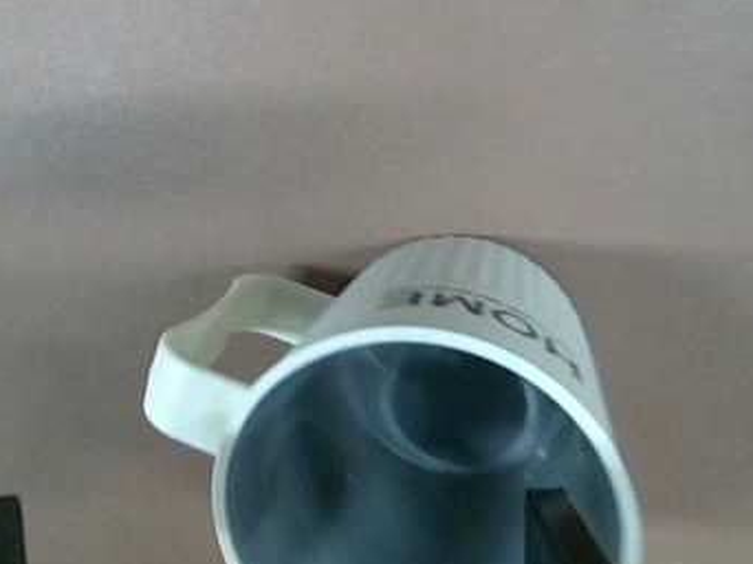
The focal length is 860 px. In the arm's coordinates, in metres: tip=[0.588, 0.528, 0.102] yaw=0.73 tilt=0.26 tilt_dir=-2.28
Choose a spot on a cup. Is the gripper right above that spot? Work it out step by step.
Cup: pixel (430, 395)
Spot straight below the gripper: (366, 366)
Offset right in the picture ≈ 0.017 m
Offset up in the picture ≈ -0.010 m
Picture right, in the arm's axes = (cos(yaw), sin(yaw)) = (cos(0.73), sin(0.73)) = (0.745, 0.667)
Picture up, in the arm's axes = (-sin(yaw), cos(yaw)) = (-0.667, 0.745)
Move = offset right × picture right + offset up × picture up = 0.017 × (0.745, 0.667) + (-0.010) × (-0.667, 0.745) = (0.019, 0.004) m
New position = tip + move = (0.588, 0.528) + (0.019, 0.004) = (0.607, 0.532) m
Length of the move = √(0.019² + 0.004²) = 0.019 m
Lined up (within 0.02 m)? 0.019 < 0.02, so yes
